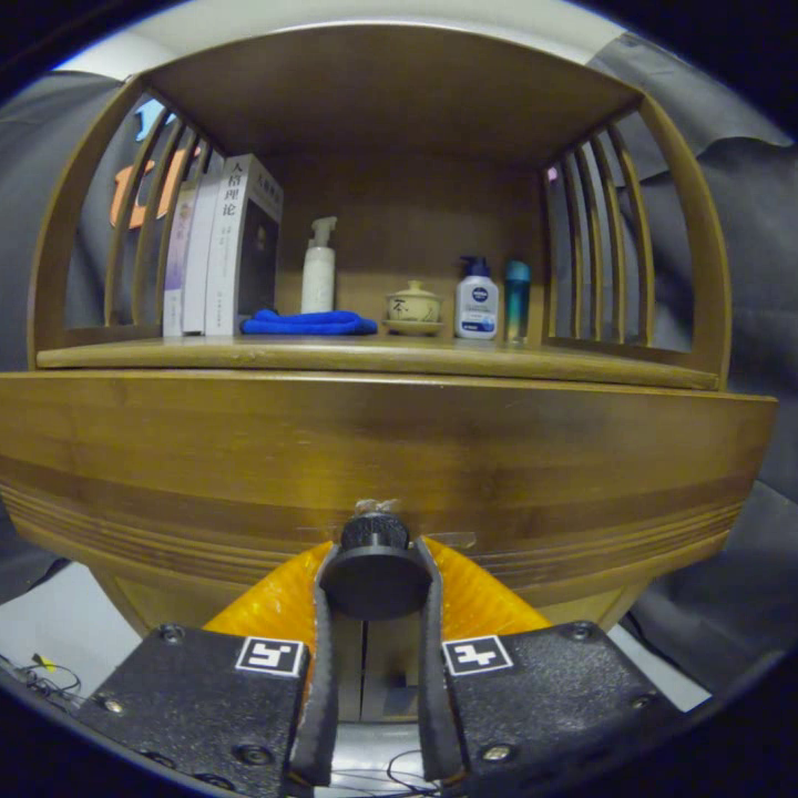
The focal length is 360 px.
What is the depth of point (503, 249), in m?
0.477
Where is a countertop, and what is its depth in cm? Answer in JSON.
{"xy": [372, 357], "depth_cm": 15.0}
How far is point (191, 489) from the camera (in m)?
0.156
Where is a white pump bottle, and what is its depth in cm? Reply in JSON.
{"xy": [317, 268], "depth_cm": 43.3}
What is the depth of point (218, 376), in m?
0.143
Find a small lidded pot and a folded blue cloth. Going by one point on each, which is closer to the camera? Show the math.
Small lidded pot: at (413, 306), depth ≈ 42.3 cm
Folded blue cloth: at (308, 323), depth ≈ 34.5 cm
Comparison: 34.5 < 42.3
Closer to the camera: folded blue cloth
